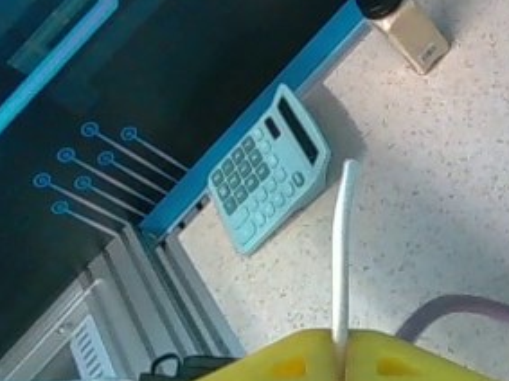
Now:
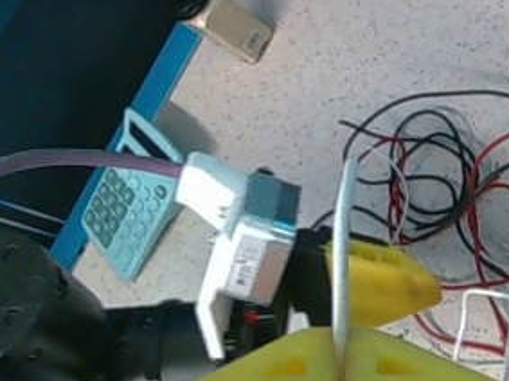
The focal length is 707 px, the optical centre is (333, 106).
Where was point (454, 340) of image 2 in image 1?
out of view
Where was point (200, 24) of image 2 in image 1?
[385, 26]
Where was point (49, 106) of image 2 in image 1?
[205, 59]
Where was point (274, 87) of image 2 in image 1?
[439, 106]
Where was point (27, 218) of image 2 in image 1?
[156, 159]
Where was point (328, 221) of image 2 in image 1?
[468, 268]
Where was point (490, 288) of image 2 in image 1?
out of view
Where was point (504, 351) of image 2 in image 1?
out of view
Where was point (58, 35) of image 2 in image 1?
out of view
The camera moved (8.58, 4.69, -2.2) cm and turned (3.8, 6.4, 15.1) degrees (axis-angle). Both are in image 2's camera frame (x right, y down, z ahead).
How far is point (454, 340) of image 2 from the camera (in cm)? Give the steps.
In image 1: out of view, so can't triangulate
Depth ~ 49.0 cm
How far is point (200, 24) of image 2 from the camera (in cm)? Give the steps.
In image 1: (385, 26)
Lens distortion: small
Corrected for the turn = (385, 26) rotated by (-3.8, -6.4, -15.1) degrees = (290, 72)
Shift in x = 290 - 200 = 90 px
Pixels from centre = 290 - 333 = -43 px
Depth = (focal length * move right - pixels from centre * move ahead) / shift = (707 * 8.58 - (-43) * (-2.2)) / 90 = (6066.06 - 94.6) / 90 = 5971.46 / 90 = 66.3 cm
